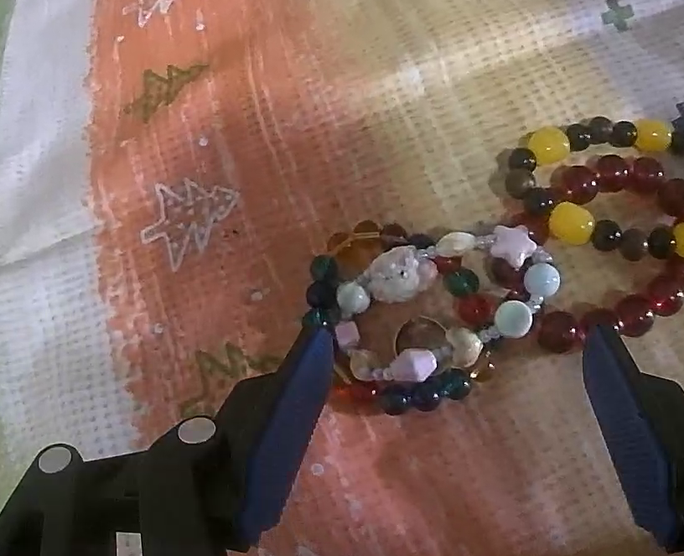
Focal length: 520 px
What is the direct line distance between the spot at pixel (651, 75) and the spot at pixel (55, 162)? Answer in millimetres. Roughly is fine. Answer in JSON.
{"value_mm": 257}
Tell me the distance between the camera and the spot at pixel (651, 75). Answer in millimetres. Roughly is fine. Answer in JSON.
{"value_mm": 164}
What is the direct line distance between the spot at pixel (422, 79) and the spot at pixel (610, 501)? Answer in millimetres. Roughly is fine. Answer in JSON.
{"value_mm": 162}
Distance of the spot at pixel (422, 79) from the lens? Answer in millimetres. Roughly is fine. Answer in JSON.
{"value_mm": 182}
